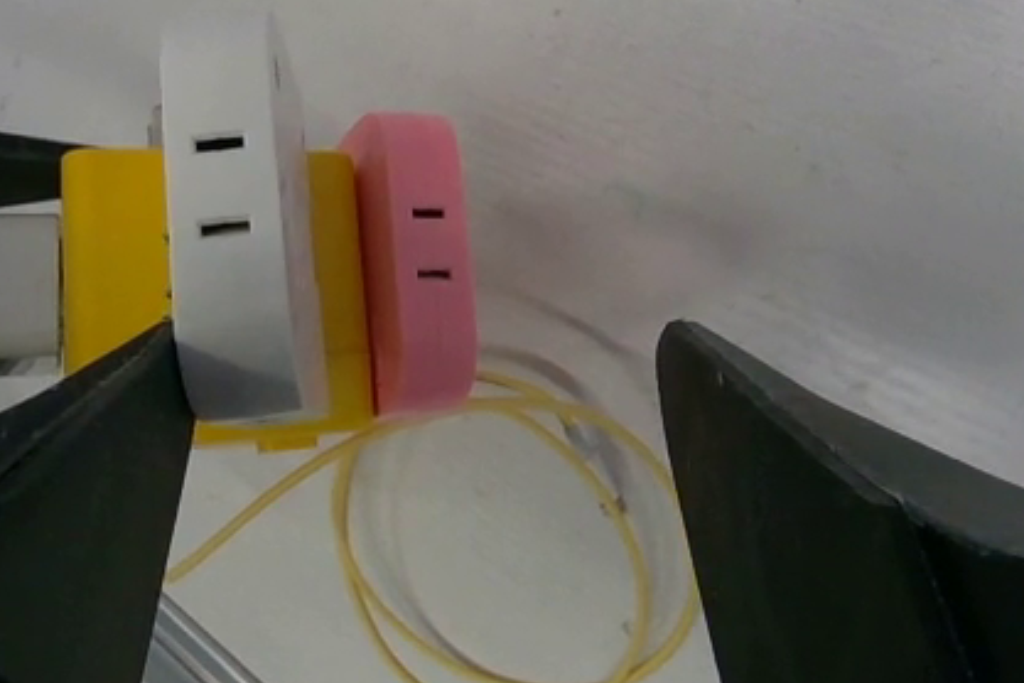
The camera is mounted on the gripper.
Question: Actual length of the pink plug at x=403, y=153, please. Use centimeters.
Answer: 6 centimeters

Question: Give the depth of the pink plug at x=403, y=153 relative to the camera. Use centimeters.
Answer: 19 centimeters

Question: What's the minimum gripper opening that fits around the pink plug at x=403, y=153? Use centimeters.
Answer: 2 centimeters

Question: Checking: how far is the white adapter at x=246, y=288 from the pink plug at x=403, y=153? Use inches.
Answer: 2 inches

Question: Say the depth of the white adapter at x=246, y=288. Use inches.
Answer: 6 inches

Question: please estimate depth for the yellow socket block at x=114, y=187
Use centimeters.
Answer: 18 centimeters

